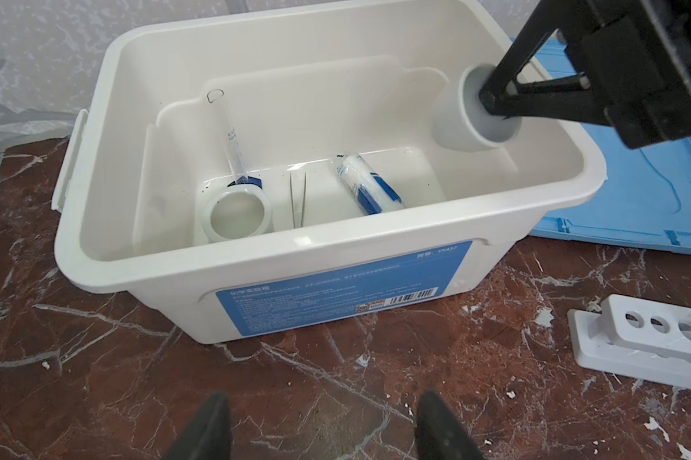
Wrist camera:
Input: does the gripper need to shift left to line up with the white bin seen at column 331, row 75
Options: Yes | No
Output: No
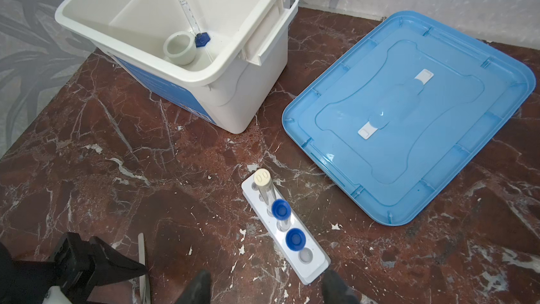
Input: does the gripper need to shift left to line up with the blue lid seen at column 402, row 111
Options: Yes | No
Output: No
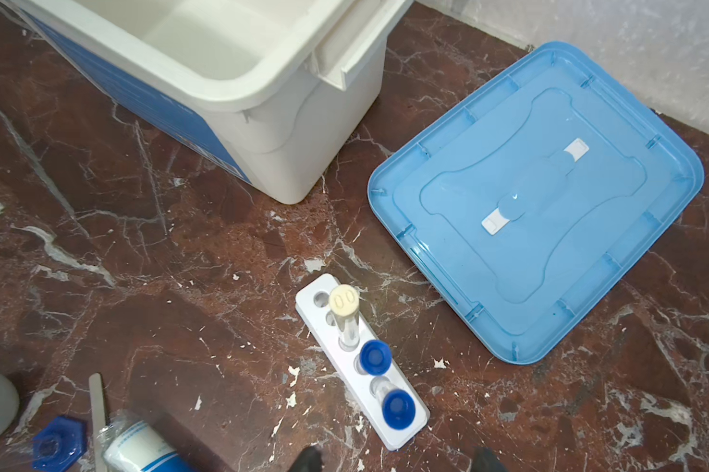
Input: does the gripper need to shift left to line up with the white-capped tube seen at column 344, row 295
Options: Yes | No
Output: Yes
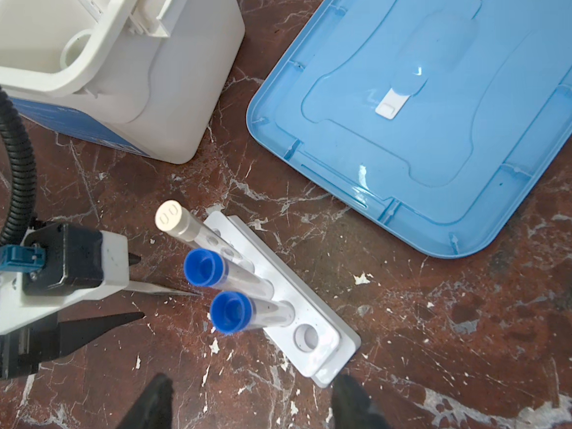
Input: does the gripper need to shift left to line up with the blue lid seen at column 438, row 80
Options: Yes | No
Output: No
